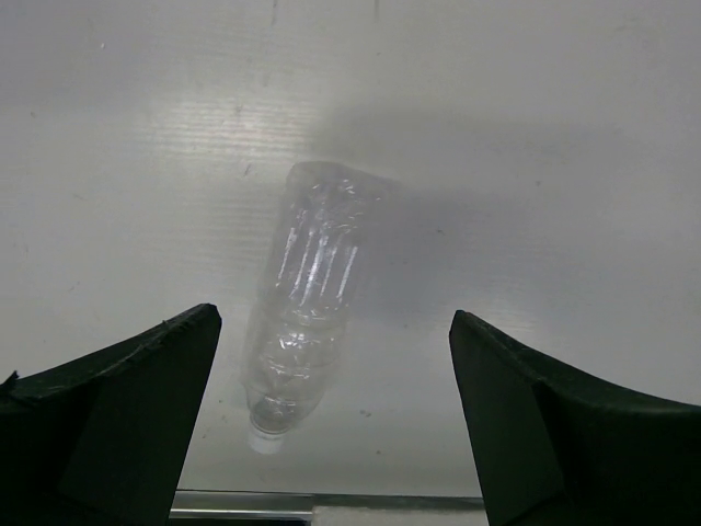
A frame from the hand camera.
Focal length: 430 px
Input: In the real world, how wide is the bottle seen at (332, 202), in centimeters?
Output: The span of the bottle seen at (332, 202) from edge to edge is 7 cm.
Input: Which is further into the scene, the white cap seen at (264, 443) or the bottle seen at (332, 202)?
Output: Of the white cap seen at (264, 443) and the bottle seen at (332, 202), the one farther from the camera is the white cap.
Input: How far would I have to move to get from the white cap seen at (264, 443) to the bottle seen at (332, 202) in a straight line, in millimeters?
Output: As the crow flies, the white cap seen at (264, 443) to the bottle seen at (332, 202) is 206 mm.
